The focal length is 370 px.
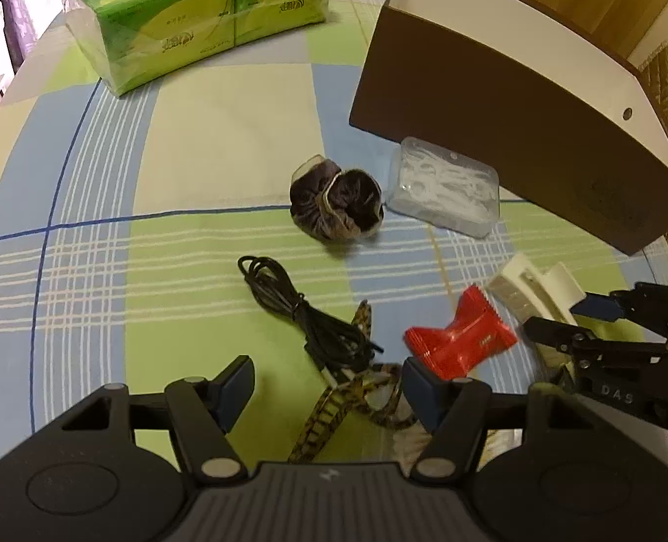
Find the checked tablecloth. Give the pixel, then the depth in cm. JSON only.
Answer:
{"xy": [91, 266], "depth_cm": 20.6}

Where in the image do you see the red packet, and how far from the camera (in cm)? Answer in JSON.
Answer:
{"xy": [461, 340], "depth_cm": 20.3}

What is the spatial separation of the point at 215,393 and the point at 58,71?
0.406m

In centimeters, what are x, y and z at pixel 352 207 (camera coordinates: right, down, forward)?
(1.1, -3.8, 22.1)

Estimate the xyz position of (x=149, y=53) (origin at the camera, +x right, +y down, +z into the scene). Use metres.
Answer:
(-0.158, -0.188, 0.247)

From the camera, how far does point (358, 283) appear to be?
23.9 centimetres

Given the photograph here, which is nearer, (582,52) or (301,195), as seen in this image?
(301,195)

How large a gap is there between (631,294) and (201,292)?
0.993ft

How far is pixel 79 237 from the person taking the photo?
8.35 inches

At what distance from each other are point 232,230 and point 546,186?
26.3 centimetres

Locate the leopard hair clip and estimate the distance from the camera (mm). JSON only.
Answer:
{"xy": [337, 404], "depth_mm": 191}

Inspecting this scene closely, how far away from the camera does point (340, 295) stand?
233mm

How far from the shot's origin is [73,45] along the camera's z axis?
0.291 m

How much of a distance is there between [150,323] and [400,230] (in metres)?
0.181

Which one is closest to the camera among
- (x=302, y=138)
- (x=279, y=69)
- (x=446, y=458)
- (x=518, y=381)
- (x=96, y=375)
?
(x=446, y=458)

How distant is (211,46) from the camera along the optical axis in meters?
0.294

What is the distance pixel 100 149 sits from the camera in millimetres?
244

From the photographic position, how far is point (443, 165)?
0.261m

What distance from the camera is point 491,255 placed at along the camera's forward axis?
269mm

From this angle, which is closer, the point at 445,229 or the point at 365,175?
the point at 365,175

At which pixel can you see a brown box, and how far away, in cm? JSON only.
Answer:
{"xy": [510, 104], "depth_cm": 22.5}

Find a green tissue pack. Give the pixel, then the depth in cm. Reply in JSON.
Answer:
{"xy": [190, 15], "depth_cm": 24.4}
